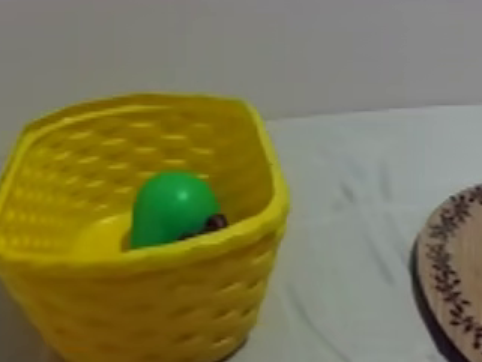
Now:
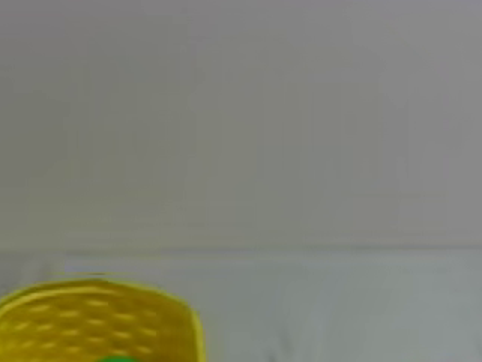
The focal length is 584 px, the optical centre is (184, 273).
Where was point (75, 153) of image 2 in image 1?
[109, 28]
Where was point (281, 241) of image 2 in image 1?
[335, 100]
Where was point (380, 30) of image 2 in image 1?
out of view
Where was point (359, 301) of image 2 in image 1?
[427, 140]
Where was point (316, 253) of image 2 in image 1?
[373, 110]
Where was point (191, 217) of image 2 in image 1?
[237, 82]
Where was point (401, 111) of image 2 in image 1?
out of view
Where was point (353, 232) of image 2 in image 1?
[406, 83]
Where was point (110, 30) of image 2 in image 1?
out of view
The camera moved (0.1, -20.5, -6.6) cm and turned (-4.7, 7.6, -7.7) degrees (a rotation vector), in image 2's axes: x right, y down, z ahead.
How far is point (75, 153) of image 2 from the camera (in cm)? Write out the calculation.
In image 1: (109, 28)
Lens distortion: too large to triangulate
Depth by eye: about 64.2 cm
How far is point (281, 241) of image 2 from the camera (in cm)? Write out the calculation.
In image 1: (335, 100)
Lens distortion: too large to triangulate
Depth by eye: about 74.3 cm
